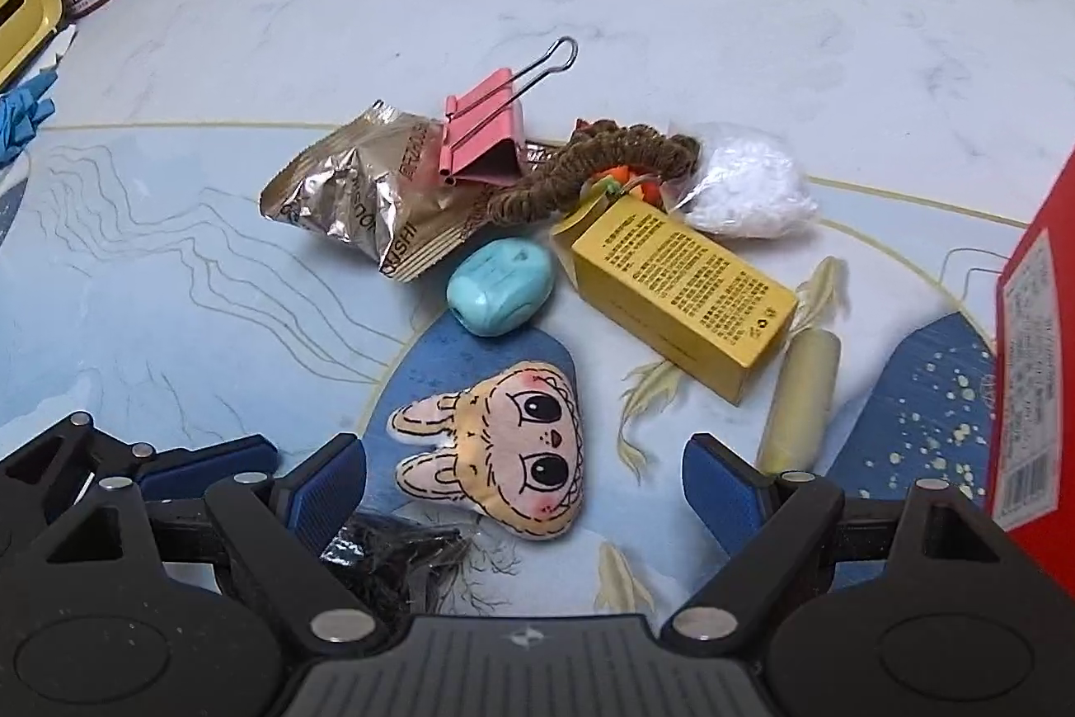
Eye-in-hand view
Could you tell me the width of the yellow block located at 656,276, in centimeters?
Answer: Approx. 4.0 centimeters.
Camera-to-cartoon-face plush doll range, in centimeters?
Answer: Approx. 16.5 centimeters.
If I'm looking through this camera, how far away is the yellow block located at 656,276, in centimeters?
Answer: Approx. 18.7 centimeters.
